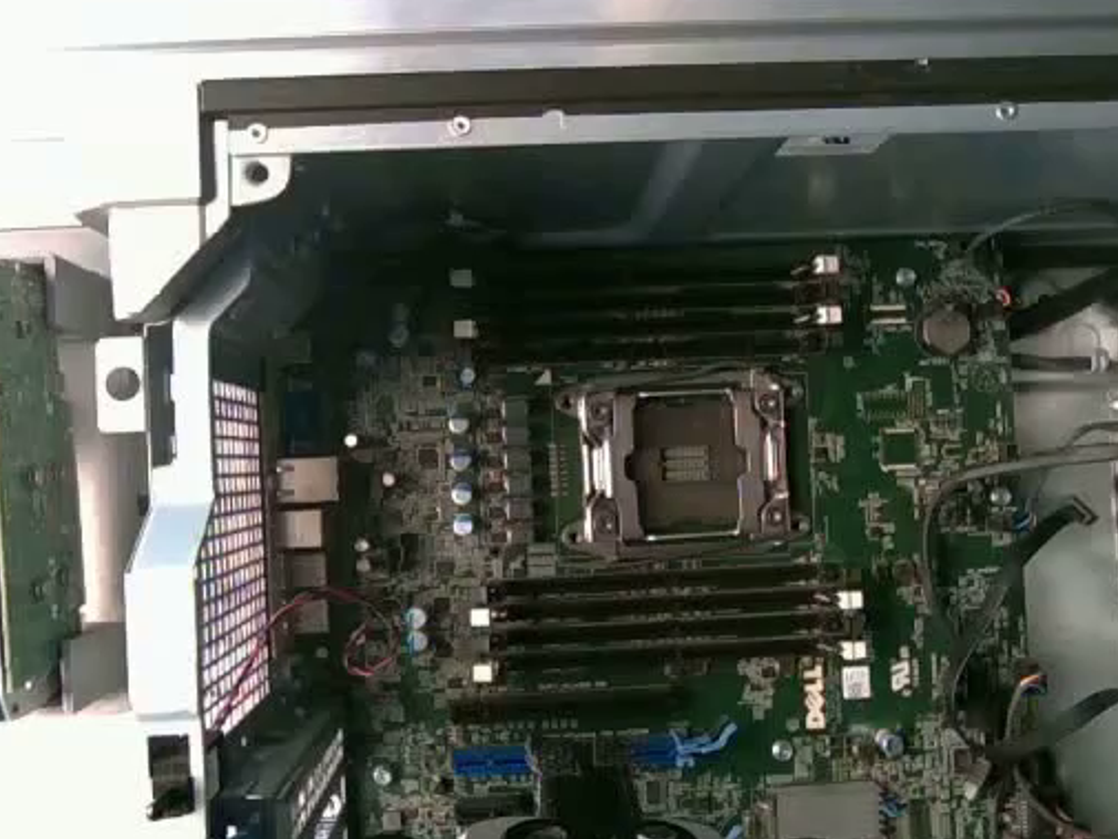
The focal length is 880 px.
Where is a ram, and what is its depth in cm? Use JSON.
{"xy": [23, 477], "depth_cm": 30.9}
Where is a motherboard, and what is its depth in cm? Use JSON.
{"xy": [875, 450], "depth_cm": 36.4}
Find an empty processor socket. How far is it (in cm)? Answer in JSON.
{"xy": [687, 461], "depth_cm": 35.9}
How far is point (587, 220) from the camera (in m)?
0.336
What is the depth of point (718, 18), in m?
0.388
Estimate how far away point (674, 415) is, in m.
0.360
